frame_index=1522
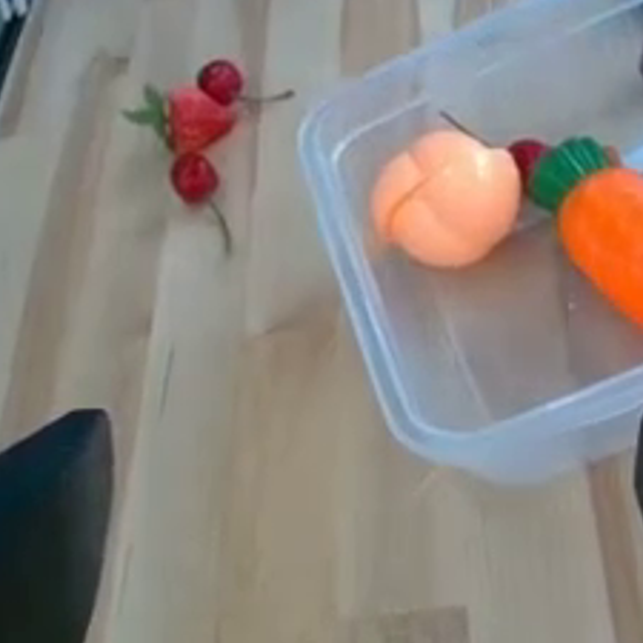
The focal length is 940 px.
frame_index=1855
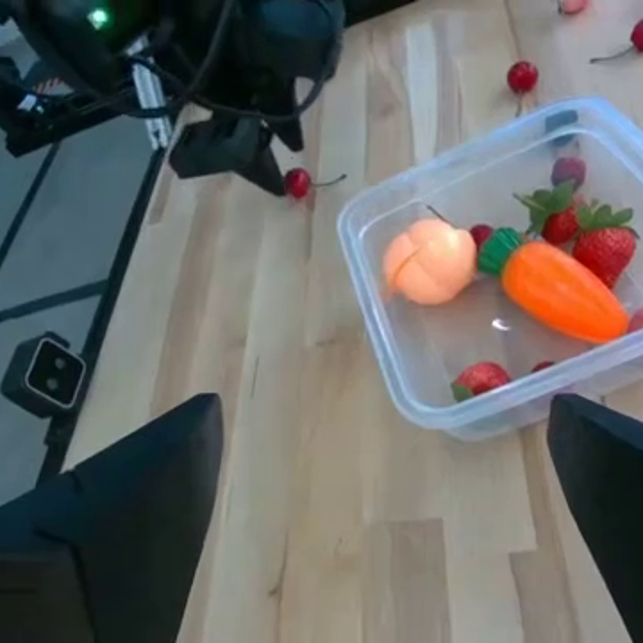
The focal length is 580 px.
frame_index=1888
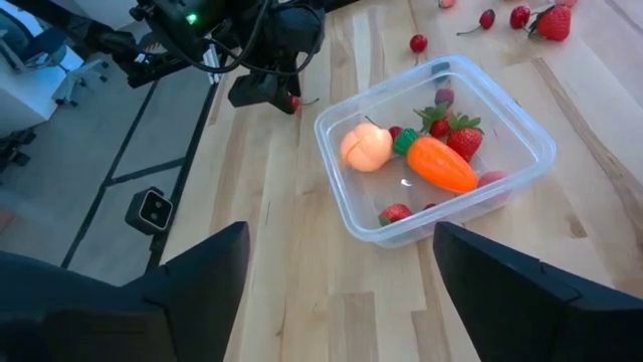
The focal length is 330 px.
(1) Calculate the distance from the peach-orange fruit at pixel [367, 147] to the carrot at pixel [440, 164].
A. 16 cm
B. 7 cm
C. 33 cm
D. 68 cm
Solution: B. 7 cm
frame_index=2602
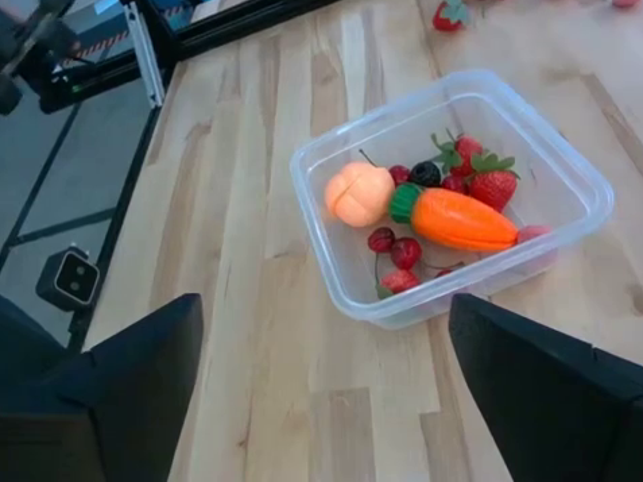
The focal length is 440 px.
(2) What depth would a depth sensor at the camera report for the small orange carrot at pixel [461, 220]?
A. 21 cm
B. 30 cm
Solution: B. 30 cm
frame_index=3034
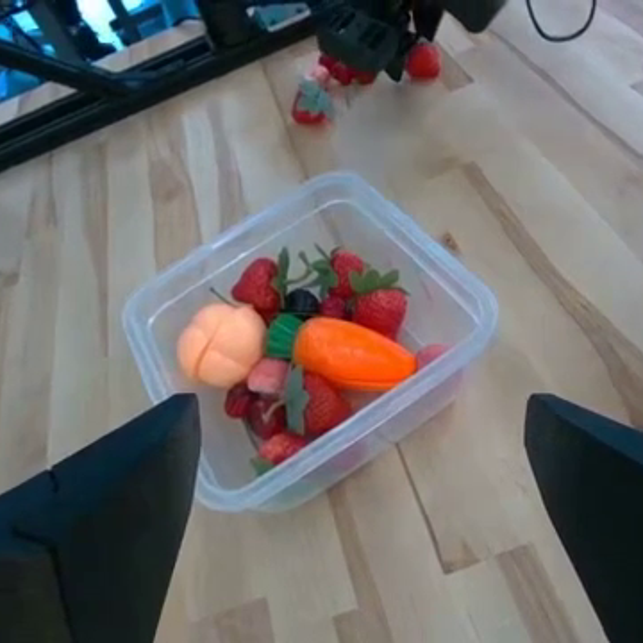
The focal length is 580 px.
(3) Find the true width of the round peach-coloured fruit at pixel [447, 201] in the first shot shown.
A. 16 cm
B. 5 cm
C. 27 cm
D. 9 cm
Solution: B. 5 cm
